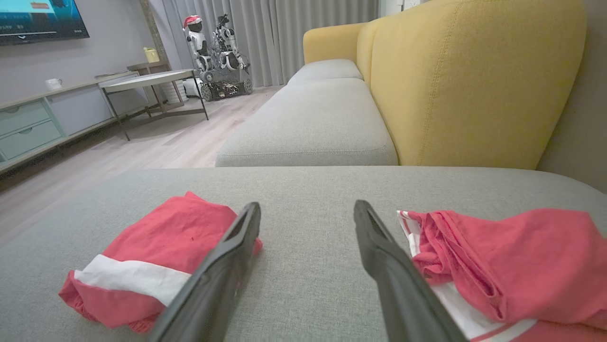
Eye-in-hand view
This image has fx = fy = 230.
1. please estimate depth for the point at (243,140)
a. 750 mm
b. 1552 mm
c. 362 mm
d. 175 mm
a. 750 mm
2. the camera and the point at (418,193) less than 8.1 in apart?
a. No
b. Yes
a. No
